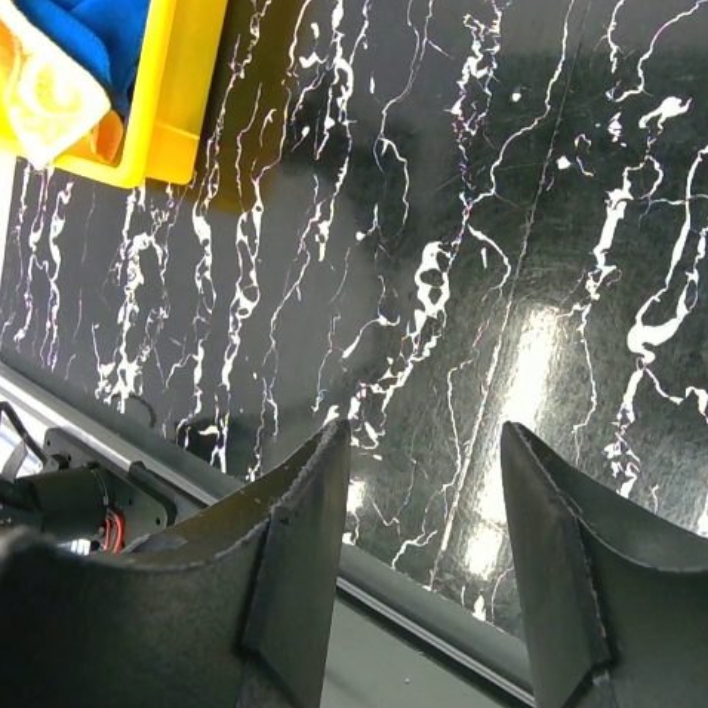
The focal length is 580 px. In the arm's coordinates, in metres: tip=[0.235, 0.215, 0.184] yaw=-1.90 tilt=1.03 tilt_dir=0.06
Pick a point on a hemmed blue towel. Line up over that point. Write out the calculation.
Hemmed blue towel: pixel (101, 31)
Going straight down, the gripper lands at: (607, 410)
Error right in the picture ≈ -0.339 m
Error up in the picture ≈ 0.274 m
Picture right, in the arm's axes = (cos(yaw), sin(yaw)) = (cos(-1.90), sin(-1.90)) = (-0.323, -0.946)
Picture up, in the arm's axes = (-sin(yaw), cos(yaw)) = (0.946, -0.323)
Move = error right × picture right + error up × picture up = -0.339 × (-0.323, -0.946) + 0.274 × (0.946, -0.323) = (0.369, 0.232) m
New position = tip + move = (0.235, 0.215) + (0.369, 0.232) = (0.604, 0.447) m
Length of the move = √(0.369² + 0.232²) = 0.436 m
Lined up before moving (within 0.02 m)? 0.436 ≥ 0.02, so no
